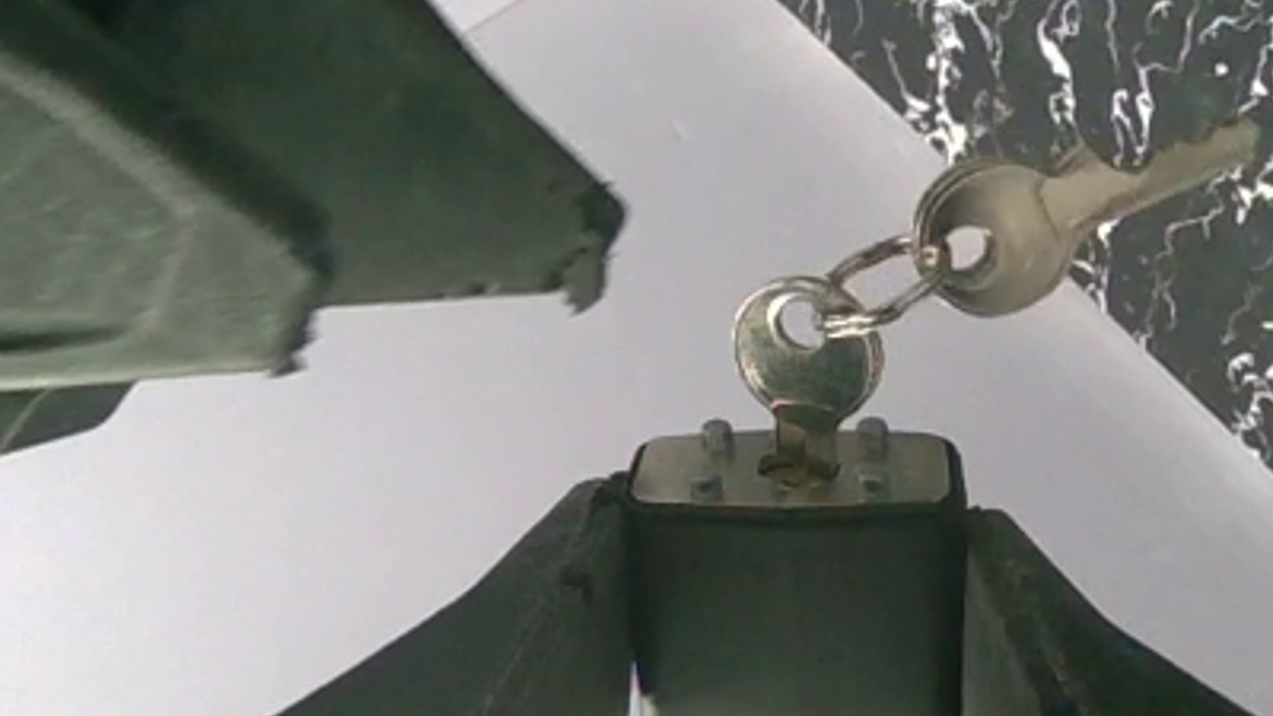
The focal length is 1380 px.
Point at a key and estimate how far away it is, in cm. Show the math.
Location: (809, 383)
Edge pixels: (753, 394), (880, 364)
Size in pixels = √((880 - 753)² + (394 - 364)²) = 130 px
Physical size ≈ 1.3 cm
Depth = focal length × physical size / size in pixels = 1380 × 1.3 / 130 = 13.8 cm
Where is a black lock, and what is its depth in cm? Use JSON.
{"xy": [790, 580], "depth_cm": 13.1}
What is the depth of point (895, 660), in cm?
13.4
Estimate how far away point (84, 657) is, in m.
0.80
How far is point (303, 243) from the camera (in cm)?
11.3
